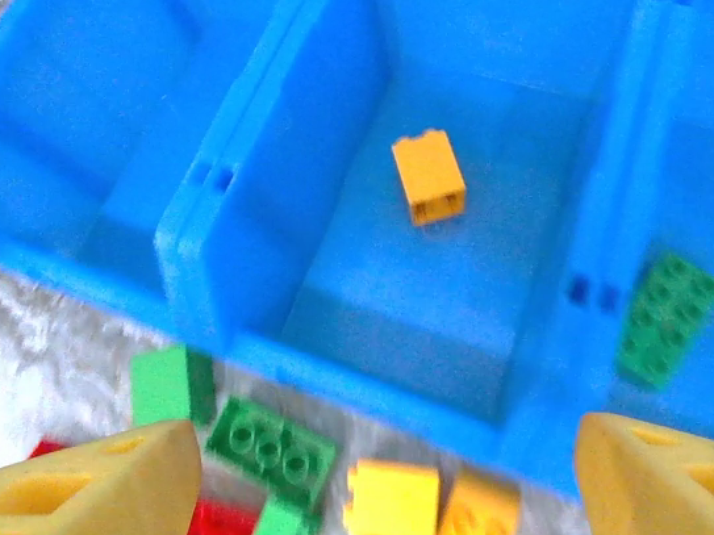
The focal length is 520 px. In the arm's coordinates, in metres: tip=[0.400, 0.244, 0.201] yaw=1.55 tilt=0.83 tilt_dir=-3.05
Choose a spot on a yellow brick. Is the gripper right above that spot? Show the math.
Yellow brick: pixel (480, 519)
Where the gripper would land: (433, 449)
Gap right in the image ≈ 0.021 m
Gap up in the image ≈ -0.031 m
Image right, in the arm's axes = (cos(yaw), sin(yaw)) = (cos(1.55), sin(1.55)) = (0.021, 1.000)
Image up, in the arm's axes = (-sin(yaw), cos(yaw)) = (-1.000, 0.021)
Move = gap right × image right + gap up × image up = 0.021 × (0.021, 1.000) + (-0.031) × (-1.000, 0.021) = (0.031, 0.020) m
Goal = tip + move = (0.400, 0.244) + (0.031, 0.020) = (0.431, 0.264) m
Length of the move = √(0.031² + 0.020²) = 0.037 m
Lined up (within 0.02 m)? 0.037 ≥ 0.02, so no
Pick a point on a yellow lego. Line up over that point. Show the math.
Yellow lego: pixel (430, 175)
Where the gripper would land: (433, 449)
Gap right in the image ≈ 0.008 m
Gap up in the image ≈ 0.139 m
Image right, in the arm's axes = (cos(yaw), sin(yaw)) = (cos(1.55), sin(1.55)) = (0.021, 1.000)
Image up, in the arm's axes = (-sin(yaw), cos(yaw)) = (-1.000, 0.021)
Move = gap right × image right + gap up × image up = 0.008 × (0.021, 1.000) + 0.139 × (-1.000, 0.021) = (-0.139, 0.011) m
Goal = tip + move = (0.400, 0.244) + (-0.139, 0.011) = (0.261, 0.255) m
Length of the move = √((-0.139)² + 0.011²) = 0.139 m
Lined up to begin with (within 0.02 m)? 0.139 ≥ 0.02, so no
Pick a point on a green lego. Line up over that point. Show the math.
Green lego: pixel (174, 388)
Where the gripper would land: (433, 449)
Gap right in the image ≈ -0.130 m
Gap up in the image ≈ 0.031 m
Image right, in the arm's axes = (cos(yaw), sin(yaw)) = (cos(1.55), sin(1.55)) = (0.021, 1.000)
Image up, in the arm's axes = (-sin(yaw), cos(yaw)) = (-1.000, 0.021)
Move = gap right × image right + gap up × image up = -0.130 × (0.021, 1.000) + 0.031 × (-1.000, 0.021) = (-0.034, -0.129) m
Goal = tip + move = (0.400, 0.244) + (-0.034, -0.129) = (0.366, 0.115) m
Length of the move = √((-0.034)² + (-0.129)²) = 0.133 m
Lined up to begin with (within 0.02 m)? 0.133 ≥ 0.02, so no
